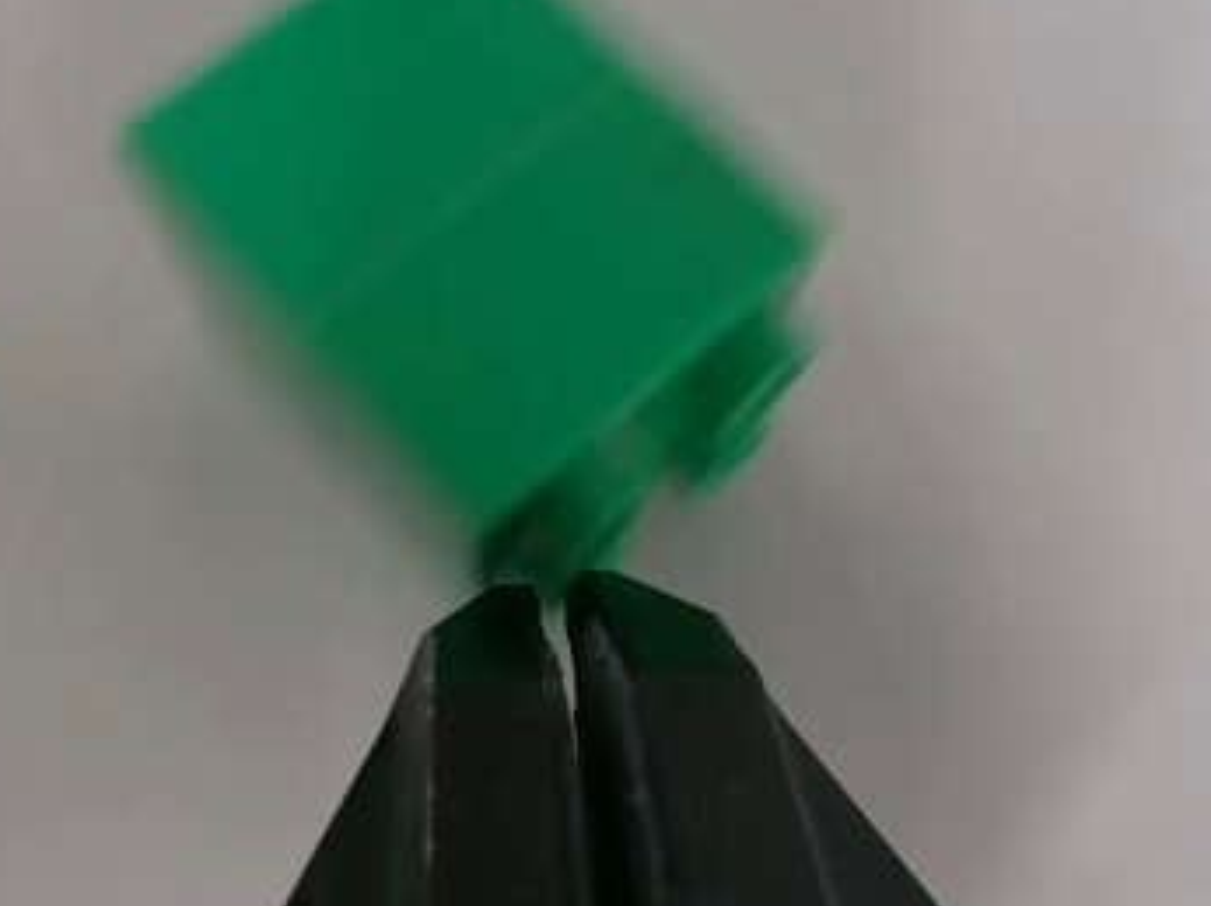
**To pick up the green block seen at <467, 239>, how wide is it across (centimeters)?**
About 3 centimeters.

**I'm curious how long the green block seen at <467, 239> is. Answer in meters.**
About 0.05 meters.

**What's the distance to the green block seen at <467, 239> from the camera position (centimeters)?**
About 9 centimeters.

